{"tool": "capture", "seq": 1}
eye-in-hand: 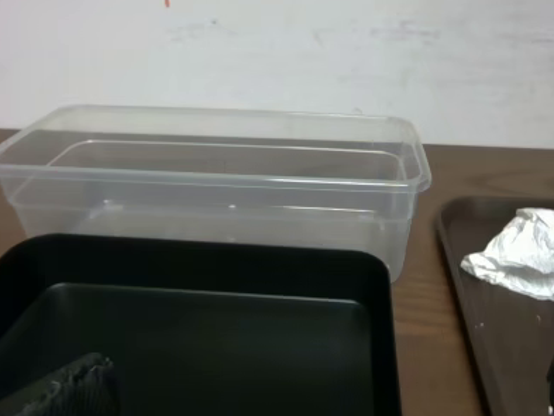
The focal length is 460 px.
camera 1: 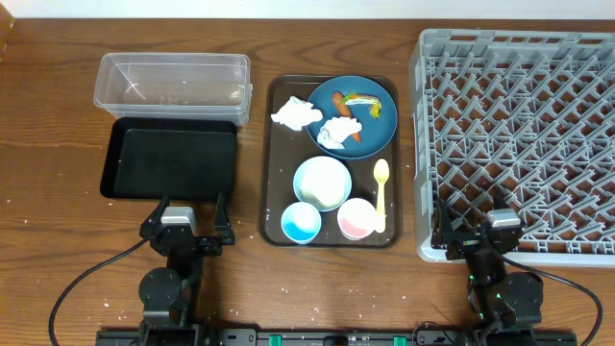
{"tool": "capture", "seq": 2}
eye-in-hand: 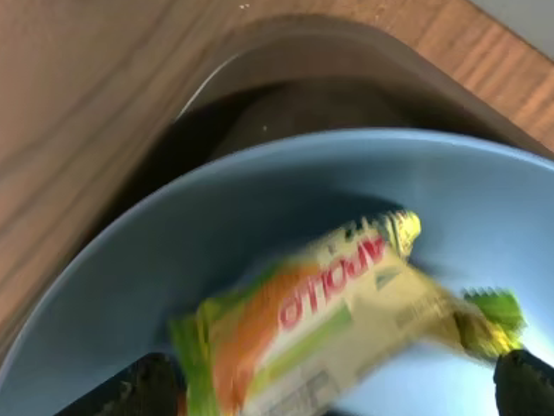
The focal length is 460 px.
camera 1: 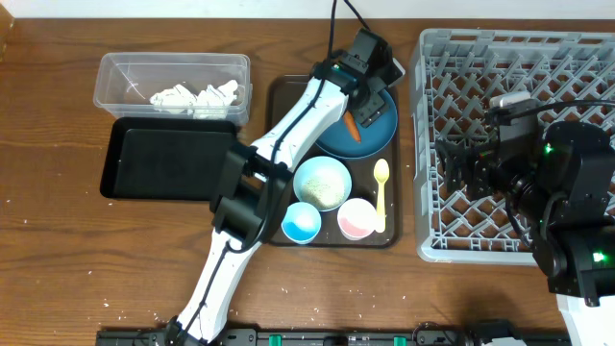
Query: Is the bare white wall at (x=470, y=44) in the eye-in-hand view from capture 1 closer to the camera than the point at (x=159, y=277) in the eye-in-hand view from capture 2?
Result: No
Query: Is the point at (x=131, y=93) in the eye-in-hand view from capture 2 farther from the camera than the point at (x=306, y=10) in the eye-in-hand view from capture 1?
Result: No
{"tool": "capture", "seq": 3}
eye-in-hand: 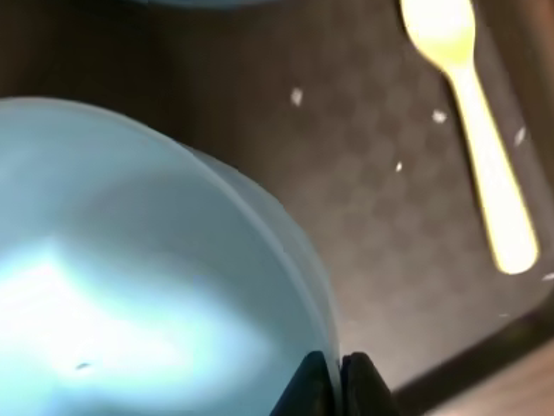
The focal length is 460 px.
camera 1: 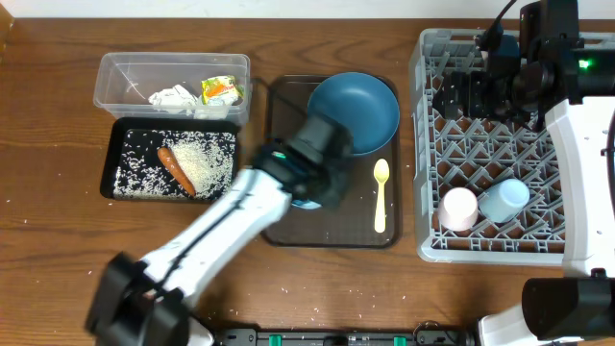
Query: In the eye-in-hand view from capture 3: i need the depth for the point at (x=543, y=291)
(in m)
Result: 0.220
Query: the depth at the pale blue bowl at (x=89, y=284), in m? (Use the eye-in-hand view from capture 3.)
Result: 0.130
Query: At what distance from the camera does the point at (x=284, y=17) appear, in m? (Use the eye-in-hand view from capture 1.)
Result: 0.548
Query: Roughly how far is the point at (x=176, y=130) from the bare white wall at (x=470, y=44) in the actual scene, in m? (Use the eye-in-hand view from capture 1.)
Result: 0.361
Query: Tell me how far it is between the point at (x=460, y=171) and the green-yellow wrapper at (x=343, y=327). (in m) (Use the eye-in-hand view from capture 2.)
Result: 0.049
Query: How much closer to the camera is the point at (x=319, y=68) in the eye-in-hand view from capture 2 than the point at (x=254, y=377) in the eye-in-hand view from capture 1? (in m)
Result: 0.131
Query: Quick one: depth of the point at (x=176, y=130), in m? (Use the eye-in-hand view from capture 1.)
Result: 0.446
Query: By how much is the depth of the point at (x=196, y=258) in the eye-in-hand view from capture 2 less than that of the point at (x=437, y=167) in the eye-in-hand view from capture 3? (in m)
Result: 0.068
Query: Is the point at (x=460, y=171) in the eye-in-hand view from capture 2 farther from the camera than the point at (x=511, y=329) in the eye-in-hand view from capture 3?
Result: No
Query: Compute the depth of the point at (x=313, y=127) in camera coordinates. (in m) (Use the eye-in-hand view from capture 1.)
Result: 0.420
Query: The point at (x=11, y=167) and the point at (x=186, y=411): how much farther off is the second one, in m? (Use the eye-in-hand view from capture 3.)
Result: 0.022
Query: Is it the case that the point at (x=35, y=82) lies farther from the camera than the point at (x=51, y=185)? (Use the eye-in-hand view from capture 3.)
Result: Yes
